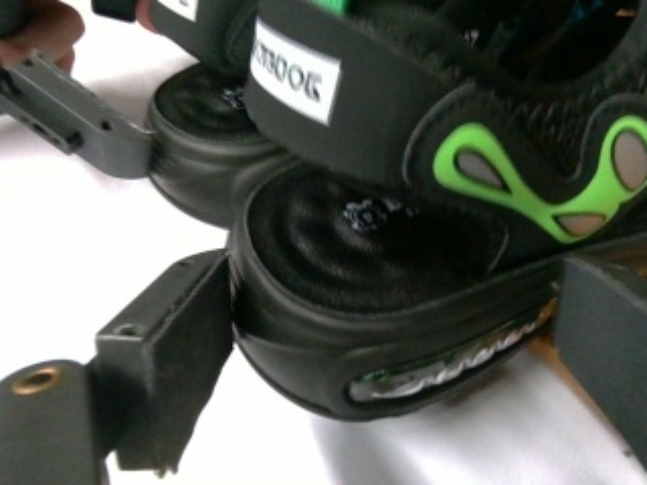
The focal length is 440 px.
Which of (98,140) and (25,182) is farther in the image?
(25,182)

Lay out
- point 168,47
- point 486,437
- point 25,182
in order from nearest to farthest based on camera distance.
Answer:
point 486,437 < point 25,182 < point 168,47

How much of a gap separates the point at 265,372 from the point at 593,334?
0.204 ft

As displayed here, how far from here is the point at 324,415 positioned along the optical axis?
8.6 cm

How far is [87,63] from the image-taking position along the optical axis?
0.274 meters

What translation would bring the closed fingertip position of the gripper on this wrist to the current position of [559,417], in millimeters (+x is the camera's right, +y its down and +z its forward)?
(48, 41, 3)

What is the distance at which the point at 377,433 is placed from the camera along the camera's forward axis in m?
0.122

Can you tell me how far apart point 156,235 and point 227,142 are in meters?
0.066

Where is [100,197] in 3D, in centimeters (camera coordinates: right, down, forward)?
(-9.8, -2.0, 19.9)

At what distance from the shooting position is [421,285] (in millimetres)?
80

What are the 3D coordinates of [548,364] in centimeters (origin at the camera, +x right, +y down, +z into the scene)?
(6.5, 3.5, 12.3)

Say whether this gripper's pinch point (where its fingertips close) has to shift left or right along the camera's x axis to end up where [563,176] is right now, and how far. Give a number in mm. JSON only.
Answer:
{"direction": "right", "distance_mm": 25}

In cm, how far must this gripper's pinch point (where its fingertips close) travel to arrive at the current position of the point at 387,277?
3.1

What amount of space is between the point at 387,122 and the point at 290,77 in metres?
0.019

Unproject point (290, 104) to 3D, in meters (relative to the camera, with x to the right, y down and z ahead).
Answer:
(-0.006, -0.024, 0.076)

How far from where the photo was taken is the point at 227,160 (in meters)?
0.132

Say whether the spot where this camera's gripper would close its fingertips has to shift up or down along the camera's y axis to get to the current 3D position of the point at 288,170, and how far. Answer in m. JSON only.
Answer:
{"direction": "up", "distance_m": 0.022}

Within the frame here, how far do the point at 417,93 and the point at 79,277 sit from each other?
0.505 feet

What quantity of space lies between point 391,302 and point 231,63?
0.330ft

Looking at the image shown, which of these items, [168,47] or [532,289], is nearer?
[532,289]

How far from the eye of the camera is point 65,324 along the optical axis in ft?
0.530

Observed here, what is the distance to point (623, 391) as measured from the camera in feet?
0.226

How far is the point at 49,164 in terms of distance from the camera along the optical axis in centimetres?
22.0

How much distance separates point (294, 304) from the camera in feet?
0.256

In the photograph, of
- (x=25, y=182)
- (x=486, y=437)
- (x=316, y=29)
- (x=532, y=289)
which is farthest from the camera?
(x=25, y=182)

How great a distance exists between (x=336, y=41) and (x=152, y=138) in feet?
0.306
